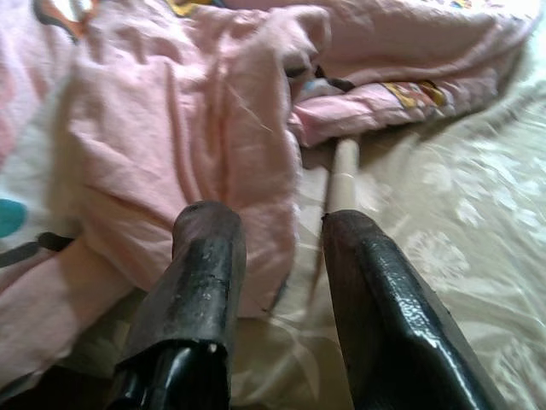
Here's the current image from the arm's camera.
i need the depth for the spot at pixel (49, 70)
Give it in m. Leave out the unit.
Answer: 0.307
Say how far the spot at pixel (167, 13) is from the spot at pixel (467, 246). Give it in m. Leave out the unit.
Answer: 0.334
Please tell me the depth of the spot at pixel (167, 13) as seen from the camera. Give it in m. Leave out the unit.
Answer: 0.282
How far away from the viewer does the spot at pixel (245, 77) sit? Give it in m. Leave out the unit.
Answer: 0.214
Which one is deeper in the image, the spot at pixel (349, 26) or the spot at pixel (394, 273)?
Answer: spot at pixel (349, 26)
